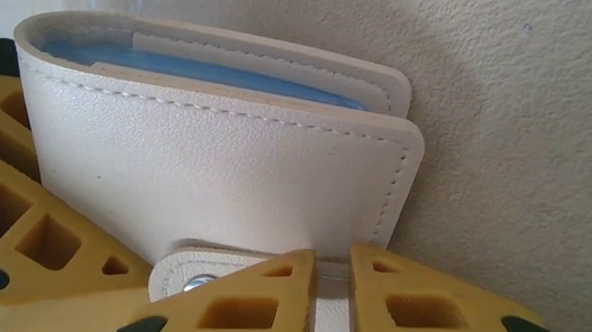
### How long is the card holder at (174, 160) please? Use centimetres.
7.3

### Would you mind estimating how wide the card holder at (174, 160) is? Use centimetres.
4.4

### Compute the depth of the card holder at (174, 160) in camera coordinates. Use centimetres.
8.0

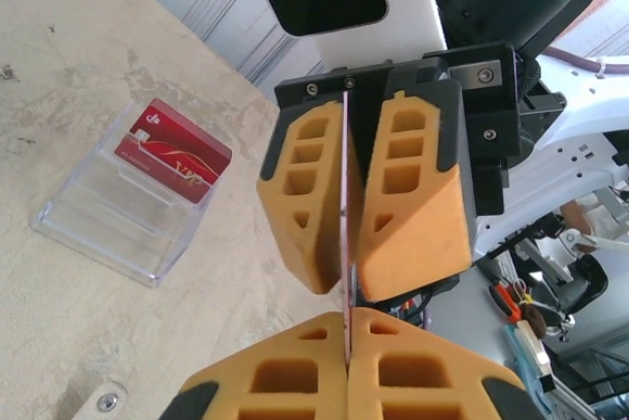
### How long is the reddish credit card at (165, 144) please? Use centimetres.
8.6

### Would you mind estimating how wide the reddish credit card at (165, 144) is? Use centimetres.
6.0

### Compute the depth of the reddish credit card at (165, 144) in camera coordinates. Use centimetres.
37.8

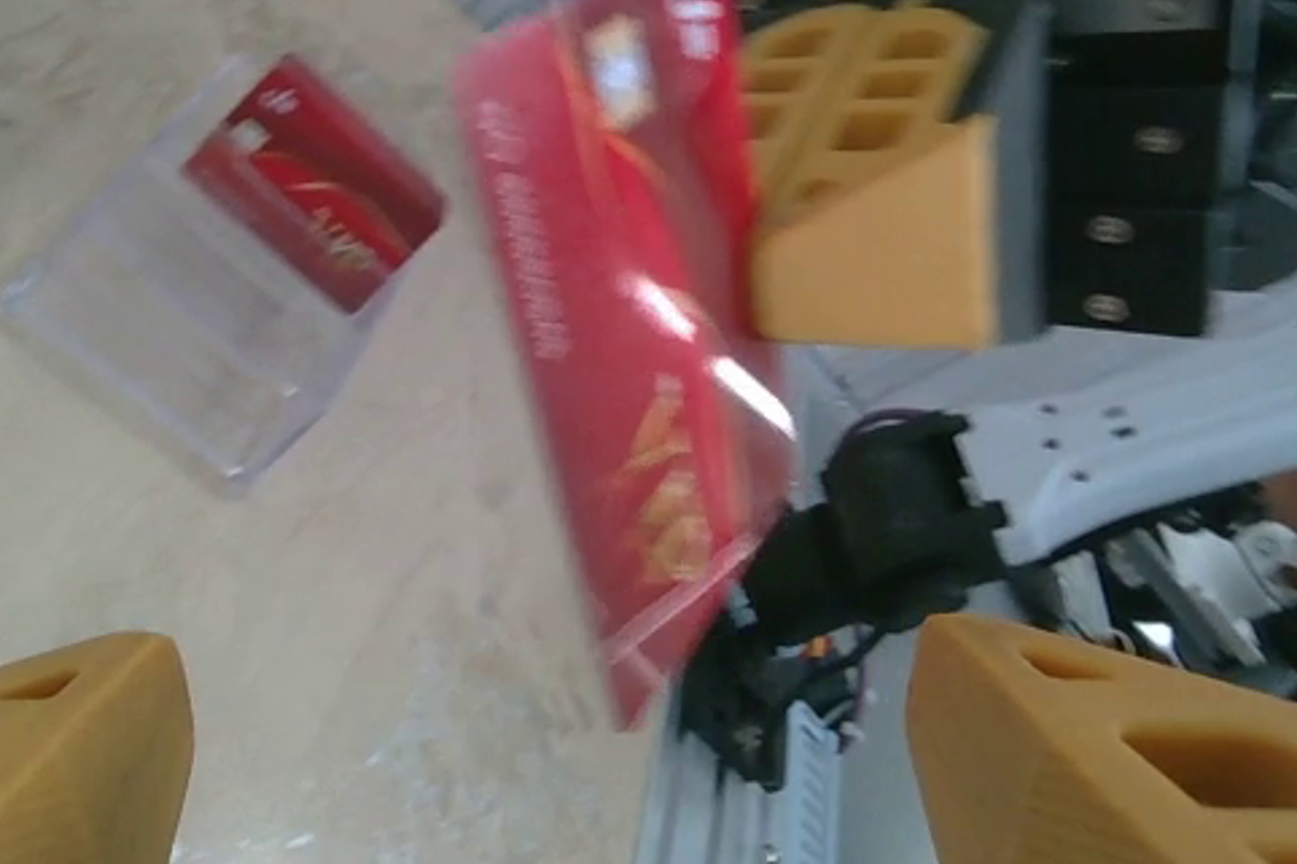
### Compute the depth of the reddish credit card at (291, 162) in camera coordinates. Use centimetres.
39.4

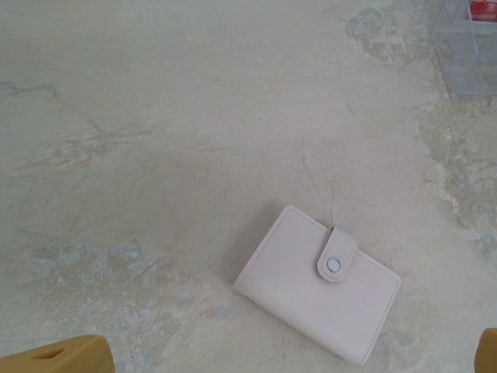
### Compute the depth of the small metal snap in camera coordinates. Use centimetres.
26.1

